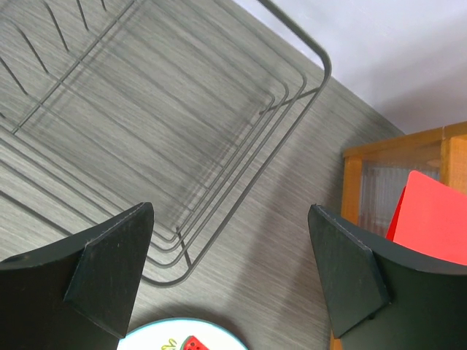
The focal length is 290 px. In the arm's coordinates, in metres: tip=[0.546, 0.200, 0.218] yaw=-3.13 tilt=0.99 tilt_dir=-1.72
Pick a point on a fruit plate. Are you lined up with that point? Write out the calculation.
Fruit plate: pixel (171, 333)
Where the gripper would land, going straight down: (193, 205)
Offset right in the picture ≈ -0.024 m
Offset up in the picture ≈ -0.142 m
Picture right, in the arm's axes = (cos(yaw), sin(yaw)) = (cos(-3.13), sin(-3.13)) = (-1.000, -0.012)
Picture up, in the arm's axes = (-sin(yaw), cos(yaw)) = (0.012, -1.000)
Move = offset right * picture right + offset up * picture up = -0.024 * (-1.000, -0.012) + (-0.142) * (0.012, -1.000) = (0.022, 0.142) m
Goal = tip + move = (0.546, 0.200) + (0.022, 0.142) = (0.568, 0.342) m
Length of the move = sqrt(0.022^2 + 0.142^2) = 0.144 m
Lined up (within 0.02 m)? 0.144 >= 0.02, so no
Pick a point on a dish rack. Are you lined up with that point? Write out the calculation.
Dish rack: pixel (155, 101)
Where the gripper would land, going straight down: (193, 205)
Offset right in the picture ≈ -0.048 m
Offset up in the picture ≈ 0.121 m
Picture right, in the arm's axes = (cos(yaw), sin(yaw)) = (cos(-3.13), sin(-3.13)) = (-1.000, -0.012)
Picture up, in the arm's axes = (-sin(yaw), cos(yaw)) = (0.012, -1.000)
Move = offset right * picture right + offset up * picture up = -0.048 * (-1.000, -0.012) + 0.121 * (0.012, -1.000) = (0.049, -0.120) m
Goal = tip + move = (0.546, 0.200) + (0.049, -0.120) = (0.595, 0.080) m
Length of the move = sqrt(0.049^2 + (-0.120)^2) = 0.130 m
Lined up (within 0.02 m)? 0.130 >= 0.02, so no
